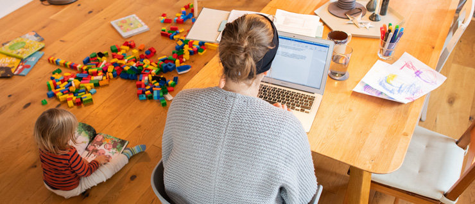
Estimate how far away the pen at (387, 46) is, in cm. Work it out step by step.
Edges: (390, 32), (385, 56)
True size across the view ≈ 11.0 cm
Size in the image = sqrt((390 - 385)^2 + (56 - 32)^2) = 25 px
Focal length ≈ 370 px
Distance = focal length * true size / size in the image = 370 * 11.0 / 25 = 162.8 cm
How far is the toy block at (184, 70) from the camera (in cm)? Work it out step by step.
Edges: (176, 70), (191, 66)
True size across the view ≈ 12.1 cm
Size in the image = sqrt((191 - 176)^2 + (70 - 66)^2) = 16 px
Distance = focal length * true size / size in the image = 370 * 12.1 / 16 = 279.8 cm
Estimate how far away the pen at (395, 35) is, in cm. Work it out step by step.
Edges: (398, 27), (392, 42)
True size across the view ≈ 7.2 cm
Size in the image = sqrt((398 - 392)^2 + (42 - 27)^2) = 16 px
Distance = focal length * true size / size in the image = 370 * 7.2 / 16 = 166.5 cm
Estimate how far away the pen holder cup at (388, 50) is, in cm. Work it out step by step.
Edges: (390, 42), (385, 60)
True size across the view ≈ 8.4 cm
Size in the image = sqrt((390 - 385)^2 + (60 - 42)^2) = 19 px
Distance = focal length * true size / size in the image = 370 * 8.4 / 19 = 163.6 cm
